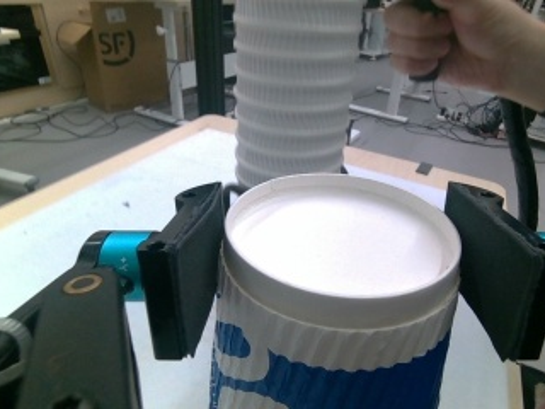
Operator: How far is point (469, 21) from where the picture was taken? Measure in centimetres. Just the number.
Robot: 25.2
Operator: Find the distance between point (334, 150) and the camera. Measure in centimetres. Just the number.
Robot: 24.3
Operator: Which is closer to the camera if you compare point (307, 343) and point (91, 99)?
Robot: point (307, 343)
Operator: please estimate depth for point (402, 374)
Measure in centimetres. Just the number.
Robot: 7.5
Operator: Looking at this photo, what's the depth of point (195, 261)? Measure in centimetres. Just the number.
Robot: 7.8
Operator: Quick sanity check: point (50, 145) more than 300 centimetres out from the camera?
Robot: no
Operator: Distance, point (195, 261) to point (50, 145)? Measure in centimetres. Just the number.
Robot: 234.0
